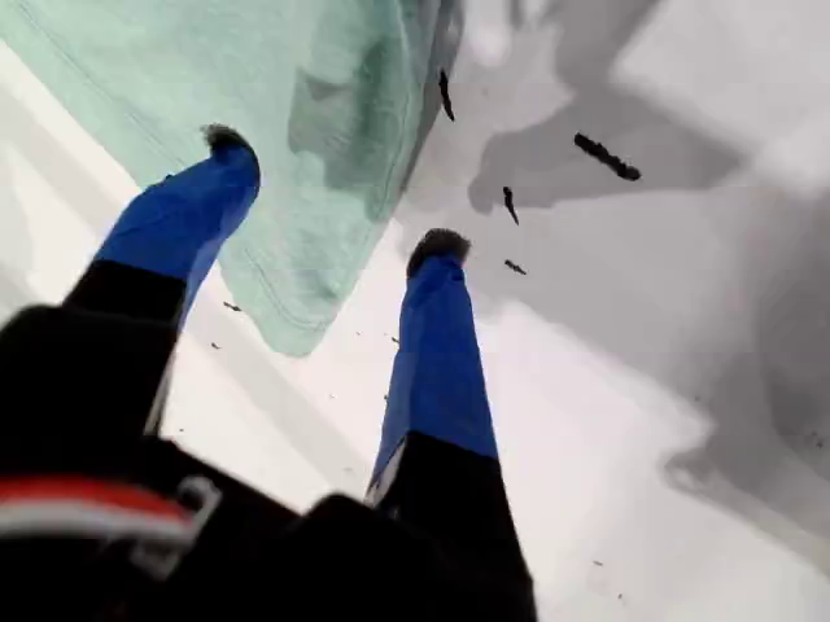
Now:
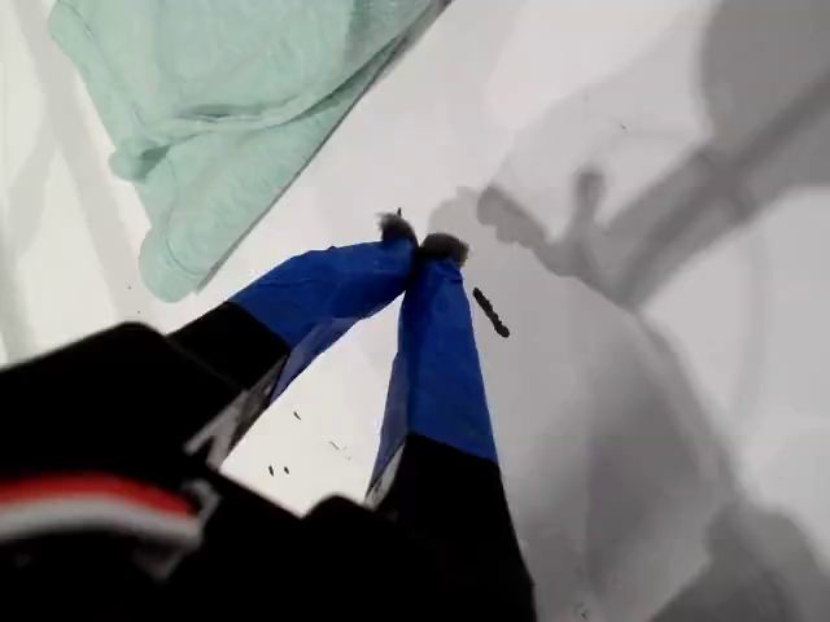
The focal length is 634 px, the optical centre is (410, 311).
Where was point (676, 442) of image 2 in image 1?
out of view
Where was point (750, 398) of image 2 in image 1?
out of view
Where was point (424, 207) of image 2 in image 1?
[491, 23]
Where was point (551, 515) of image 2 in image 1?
[797, 344]
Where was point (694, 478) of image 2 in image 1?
out of view
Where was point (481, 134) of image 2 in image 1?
out of view
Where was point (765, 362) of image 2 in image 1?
out of view
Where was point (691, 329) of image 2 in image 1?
out of view
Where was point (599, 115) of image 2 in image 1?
out of view
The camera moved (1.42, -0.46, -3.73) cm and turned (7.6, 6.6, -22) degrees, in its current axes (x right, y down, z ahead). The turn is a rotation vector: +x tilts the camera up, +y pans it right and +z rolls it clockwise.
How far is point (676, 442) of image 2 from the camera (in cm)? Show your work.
Match in image 1: out of view, so can't triangulate
Depth: about 14.7 cm
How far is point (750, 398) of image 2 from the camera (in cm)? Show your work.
Match in image 1: out of view, so can't triangulate
Depth: about 13.4 cm
